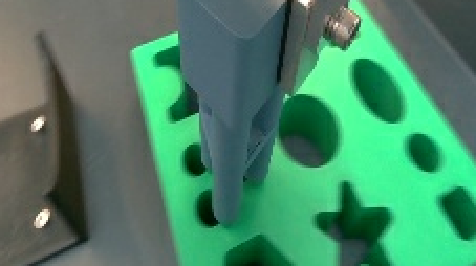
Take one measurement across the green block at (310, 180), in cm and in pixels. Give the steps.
True span ≈ 23.5 cm
Edge pixels: (169, 213), (463, 146)
Span in pixels = sqrt((463 - 169)^2 + (213 - 146)^2) = 302 px
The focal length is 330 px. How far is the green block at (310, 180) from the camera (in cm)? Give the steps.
Distance from the camera = focal length * true span / span in pixels = 330 * 23.5 / 302 = 25.7 cm
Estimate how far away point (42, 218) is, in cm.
27.8
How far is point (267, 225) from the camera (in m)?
0.231
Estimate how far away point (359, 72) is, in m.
0.315
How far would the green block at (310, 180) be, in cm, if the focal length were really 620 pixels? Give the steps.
Distance from the camera = focal length * true span / span in pixels = 620 * 23.5 / 302 = 48.2 cm
